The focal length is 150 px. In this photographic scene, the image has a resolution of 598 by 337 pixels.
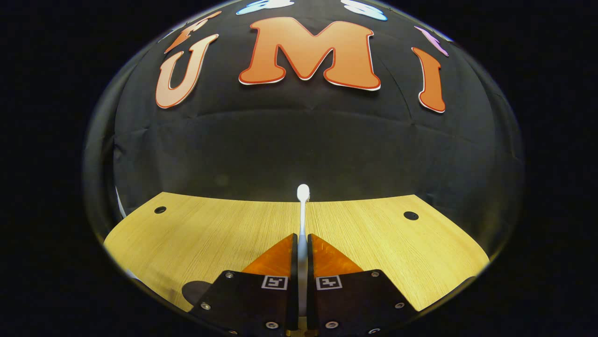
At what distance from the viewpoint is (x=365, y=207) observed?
1.371 ft

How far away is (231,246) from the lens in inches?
10.03

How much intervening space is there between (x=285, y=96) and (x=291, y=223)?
1.140 feet

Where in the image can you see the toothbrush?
(302, 206)

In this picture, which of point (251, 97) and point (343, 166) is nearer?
point (251, 97)

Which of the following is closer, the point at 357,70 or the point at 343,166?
the point at 357,70

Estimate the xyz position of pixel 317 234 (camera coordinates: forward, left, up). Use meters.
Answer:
(0.311, -0.039, -0.159)

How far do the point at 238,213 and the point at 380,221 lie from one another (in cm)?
38.9

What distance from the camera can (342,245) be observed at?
27.2 centimetres

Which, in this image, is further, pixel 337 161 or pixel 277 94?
pixel 337 161

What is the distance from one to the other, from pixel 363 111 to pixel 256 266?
39.7cm

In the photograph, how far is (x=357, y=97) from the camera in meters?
0.307

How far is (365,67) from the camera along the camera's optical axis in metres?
0.259

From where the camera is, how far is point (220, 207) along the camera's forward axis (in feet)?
1.315

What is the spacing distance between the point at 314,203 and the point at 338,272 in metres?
0.376

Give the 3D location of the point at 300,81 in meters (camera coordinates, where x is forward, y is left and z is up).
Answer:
(0.291, 0.000, 0.243)

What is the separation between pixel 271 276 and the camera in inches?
2.68

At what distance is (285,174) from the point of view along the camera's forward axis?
16.22 inches
